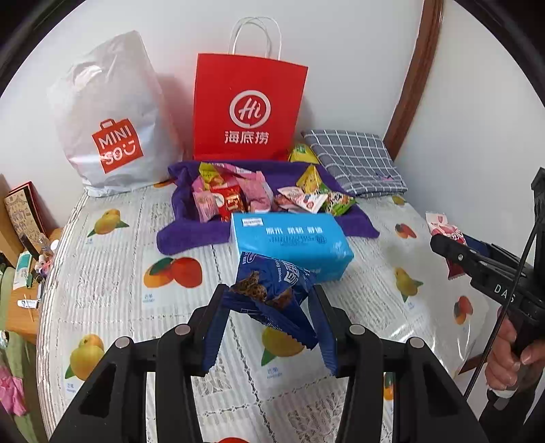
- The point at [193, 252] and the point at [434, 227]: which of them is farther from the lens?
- The point at [193, 252] is further away.
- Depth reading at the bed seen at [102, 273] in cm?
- It's 22.8 cm away.
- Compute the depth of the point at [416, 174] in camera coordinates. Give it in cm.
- Depth: 60.5 cm.
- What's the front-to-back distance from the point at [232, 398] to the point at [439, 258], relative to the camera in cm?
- The point at [439, 258] is 21.5 cm farther back.
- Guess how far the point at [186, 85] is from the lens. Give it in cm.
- Its depth is about 35.9 cm.
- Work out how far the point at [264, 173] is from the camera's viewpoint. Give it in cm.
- Somewhere near 47.1 cm.
